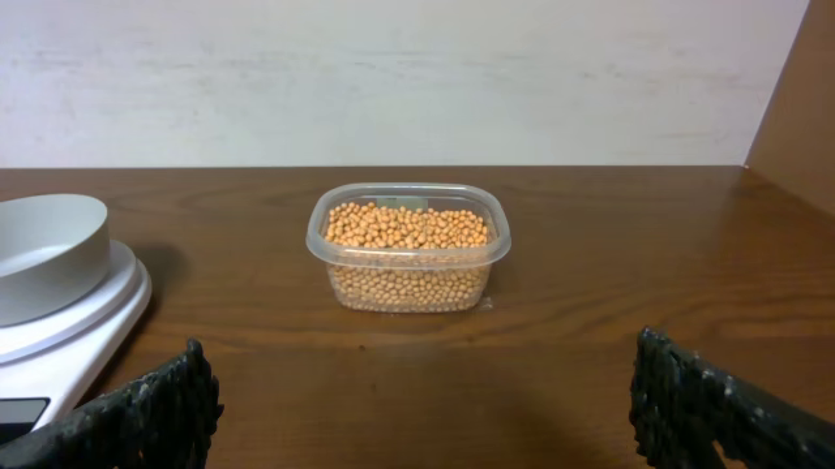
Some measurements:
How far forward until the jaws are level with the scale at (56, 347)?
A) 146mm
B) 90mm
A

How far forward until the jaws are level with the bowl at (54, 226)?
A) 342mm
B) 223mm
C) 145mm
B

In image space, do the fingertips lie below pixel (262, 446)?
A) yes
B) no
B

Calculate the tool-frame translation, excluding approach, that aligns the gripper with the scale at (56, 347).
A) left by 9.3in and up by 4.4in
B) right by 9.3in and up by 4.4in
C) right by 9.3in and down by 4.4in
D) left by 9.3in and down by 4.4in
D

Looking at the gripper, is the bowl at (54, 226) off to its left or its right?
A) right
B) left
B

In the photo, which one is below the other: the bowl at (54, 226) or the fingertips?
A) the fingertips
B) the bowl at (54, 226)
A

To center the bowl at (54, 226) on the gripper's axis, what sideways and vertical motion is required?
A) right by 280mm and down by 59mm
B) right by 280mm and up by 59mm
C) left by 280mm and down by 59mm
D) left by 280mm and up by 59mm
C

